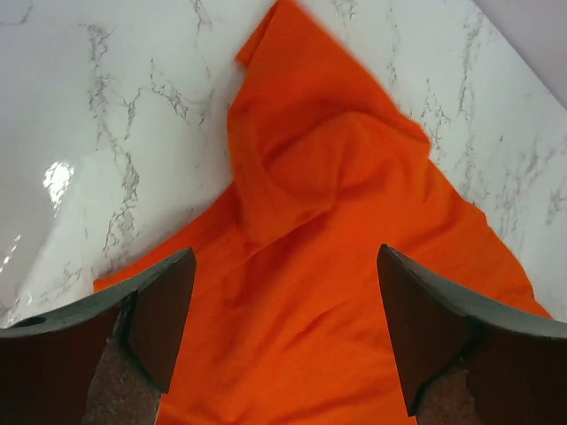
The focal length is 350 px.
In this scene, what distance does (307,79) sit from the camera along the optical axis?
275 millimetres

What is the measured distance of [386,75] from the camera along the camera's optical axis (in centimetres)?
32.3

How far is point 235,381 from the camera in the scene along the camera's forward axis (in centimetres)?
30.0

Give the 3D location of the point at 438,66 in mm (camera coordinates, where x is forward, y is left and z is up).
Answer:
(346, -150, 148)

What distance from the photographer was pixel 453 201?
1.199 ft

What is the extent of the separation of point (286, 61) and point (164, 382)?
0.24 m

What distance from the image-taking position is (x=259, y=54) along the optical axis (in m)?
0.27

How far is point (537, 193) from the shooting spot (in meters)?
0.44

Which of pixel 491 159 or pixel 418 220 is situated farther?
pixel 491 159

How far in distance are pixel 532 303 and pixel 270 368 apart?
1.156ft

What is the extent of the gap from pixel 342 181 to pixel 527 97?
285 millimetres

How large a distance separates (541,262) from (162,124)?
0.51 meters

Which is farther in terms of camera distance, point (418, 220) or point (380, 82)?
point (418, 220)

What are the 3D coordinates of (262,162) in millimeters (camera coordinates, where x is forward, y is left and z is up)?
(269, 20, 40)

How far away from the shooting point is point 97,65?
229 mm

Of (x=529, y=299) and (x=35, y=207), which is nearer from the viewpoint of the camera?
(x=35, y=207)

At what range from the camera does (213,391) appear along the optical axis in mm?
294

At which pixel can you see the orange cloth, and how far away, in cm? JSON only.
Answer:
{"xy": [337, 203], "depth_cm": 30.2}
